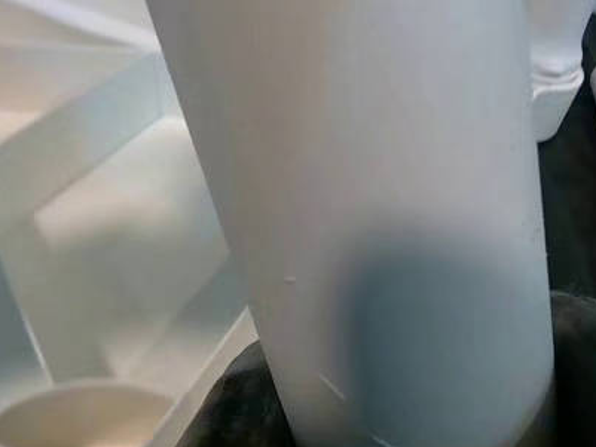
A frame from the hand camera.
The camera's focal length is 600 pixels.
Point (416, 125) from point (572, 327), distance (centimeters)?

3.5

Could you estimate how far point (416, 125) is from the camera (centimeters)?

5.4

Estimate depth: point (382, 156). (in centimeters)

5.5

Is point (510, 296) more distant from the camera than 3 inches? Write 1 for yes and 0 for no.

0

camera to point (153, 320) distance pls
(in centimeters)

24.8

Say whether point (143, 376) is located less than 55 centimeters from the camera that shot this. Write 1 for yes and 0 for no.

1

